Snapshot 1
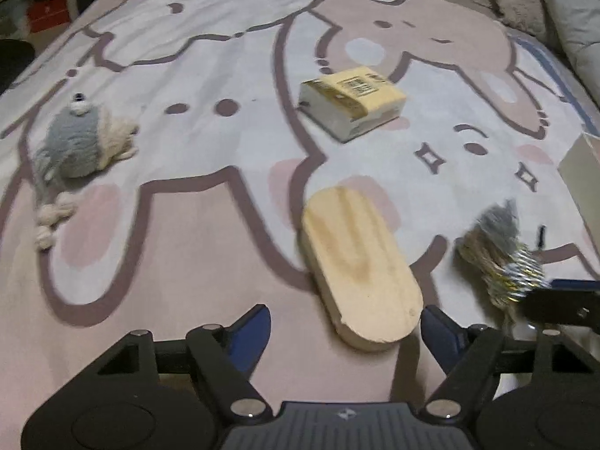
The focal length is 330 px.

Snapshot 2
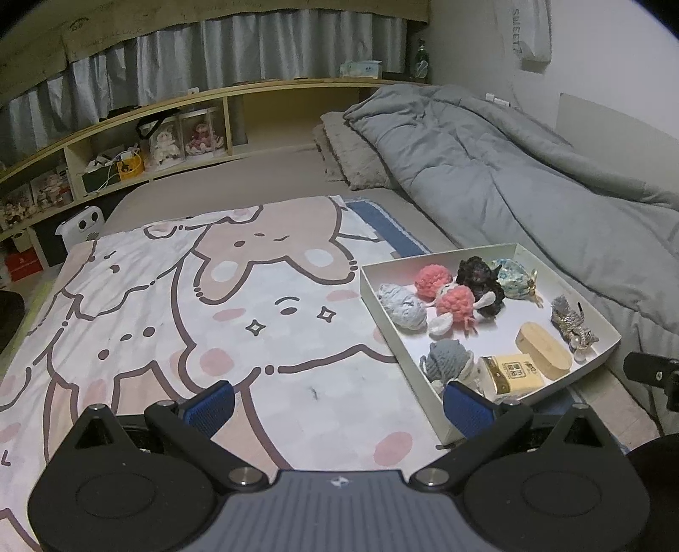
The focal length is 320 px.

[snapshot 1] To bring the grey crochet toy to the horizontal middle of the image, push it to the right.
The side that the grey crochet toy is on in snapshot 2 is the right.
